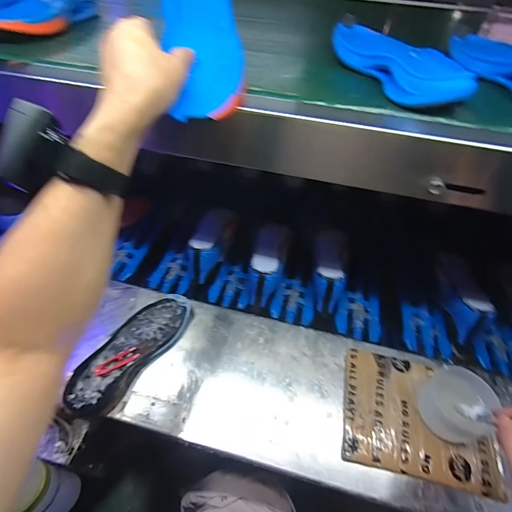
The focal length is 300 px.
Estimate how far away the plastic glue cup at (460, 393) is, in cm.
46.8
